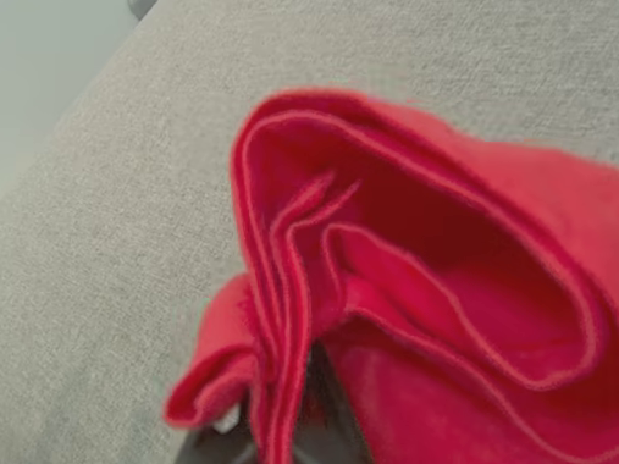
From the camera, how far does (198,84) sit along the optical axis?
35.6cm

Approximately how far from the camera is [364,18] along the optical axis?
0.312 metres

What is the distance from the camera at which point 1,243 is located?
0.367 metres

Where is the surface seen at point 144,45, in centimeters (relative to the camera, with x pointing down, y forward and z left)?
(-13.5, 44.8, 12.0)

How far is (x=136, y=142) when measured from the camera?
353mm

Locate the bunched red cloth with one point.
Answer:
[446, 272]

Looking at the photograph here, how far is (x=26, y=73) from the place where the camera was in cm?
85.2

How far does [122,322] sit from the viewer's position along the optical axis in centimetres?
26.3

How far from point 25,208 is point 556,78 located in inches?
12.20

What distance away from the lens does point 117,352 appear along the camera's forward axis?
0.255 meters

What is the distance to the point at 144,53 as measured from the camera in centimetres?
43.7

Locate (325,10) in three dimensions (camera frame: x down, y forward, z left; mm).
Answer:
(-116, 336, -8)
